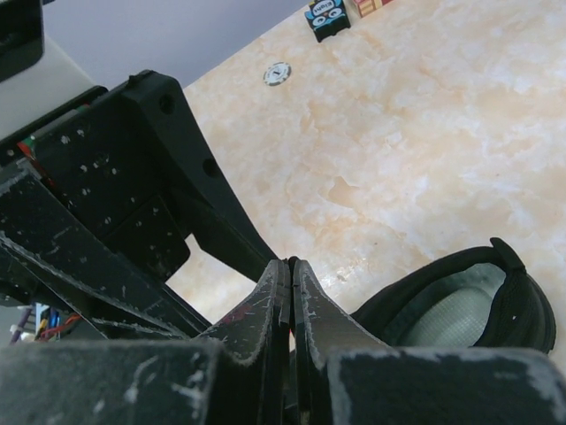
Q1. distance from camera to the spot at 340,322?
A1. Approximately 8.5 cm.

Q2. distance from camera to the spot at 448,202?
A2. Approximately 34.0 cm.

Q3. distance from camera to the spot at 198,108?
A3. Approximately 56.4 cm.

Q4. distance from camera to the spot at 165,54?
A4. Approximately 61.8 cm.

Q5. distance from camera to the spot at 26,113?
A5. Approximately 14.3 cm.

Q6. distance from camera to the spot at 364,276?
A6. Approximately 34.2 cm.

